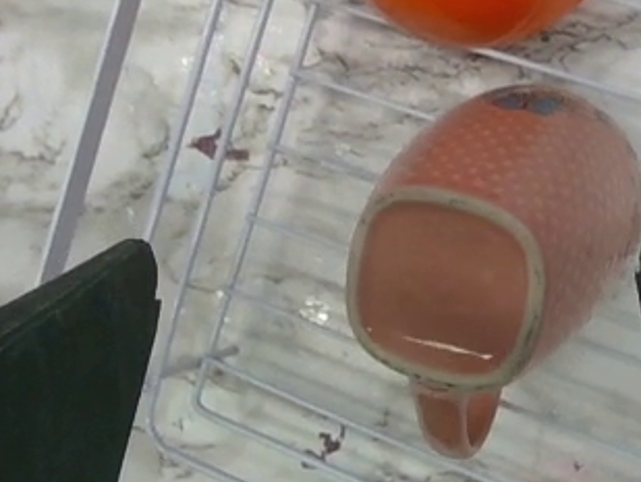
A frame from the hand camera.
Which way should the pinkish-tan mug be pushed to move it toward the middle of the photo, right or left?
left
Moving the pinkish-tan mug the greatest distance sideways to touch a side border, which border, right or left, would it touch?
left
